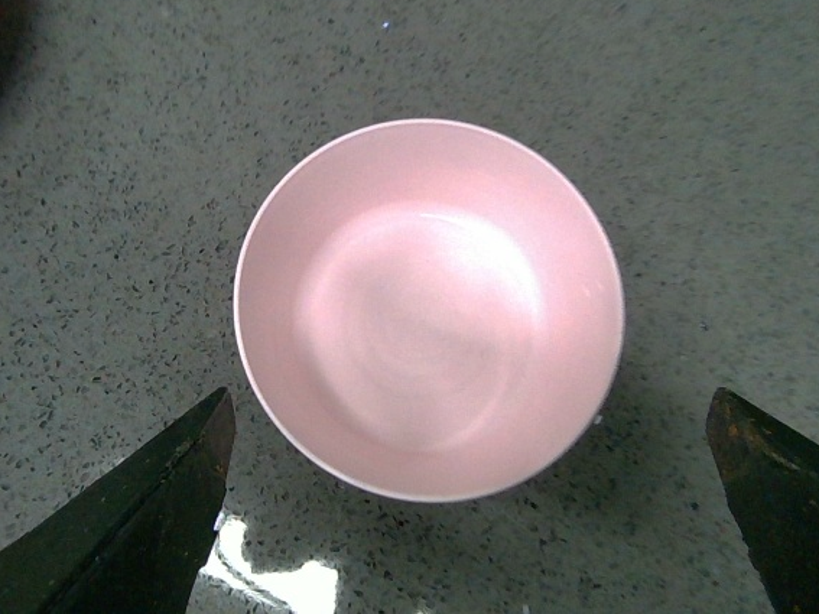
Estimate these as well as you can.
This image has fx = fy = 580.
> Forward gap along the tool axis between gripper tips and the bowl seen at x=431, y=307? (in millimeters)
Looks like 108 mm.
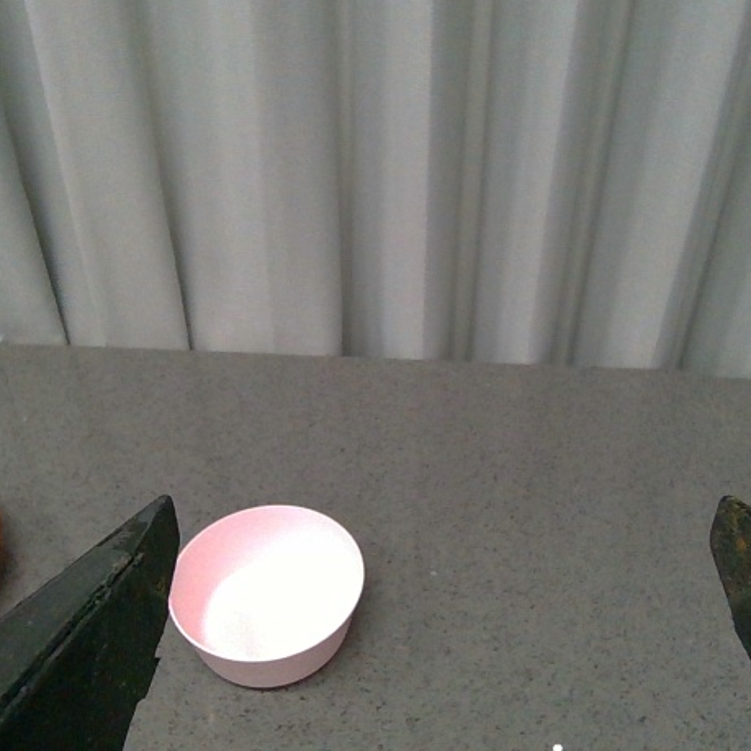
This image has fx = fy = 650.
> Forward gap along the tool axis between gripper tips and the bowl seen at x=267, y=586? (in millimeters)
Looks like 238 mm.
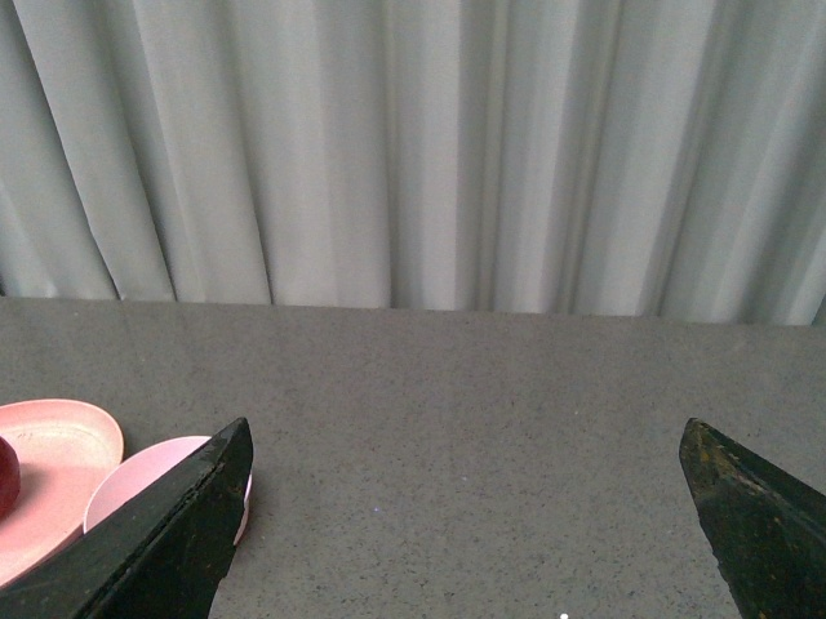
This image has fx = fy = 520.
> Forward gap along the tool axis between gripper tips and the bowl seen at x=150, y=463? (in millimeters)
Looks like 237 mm.
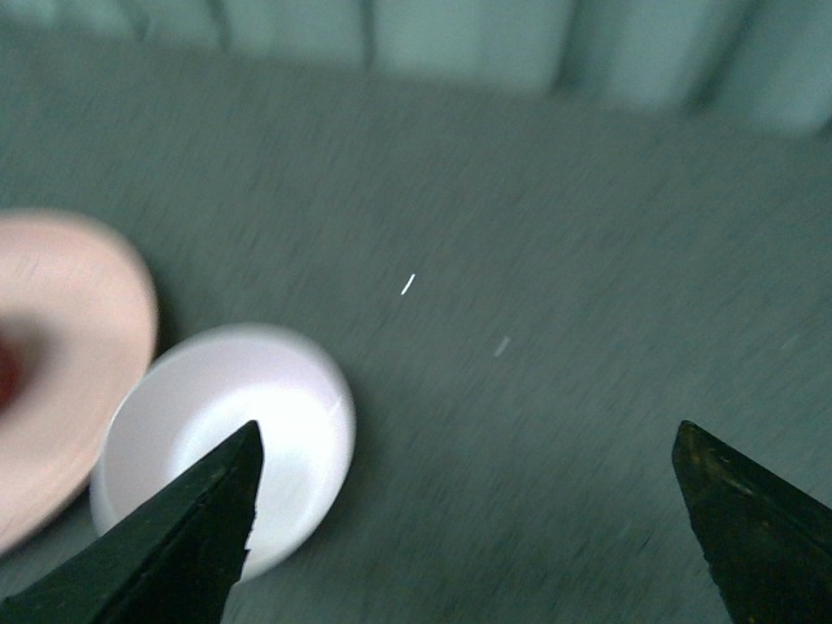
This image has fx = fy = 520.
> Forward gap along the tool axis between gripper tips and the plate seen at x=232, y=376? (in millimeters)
Looks like 153 mm.
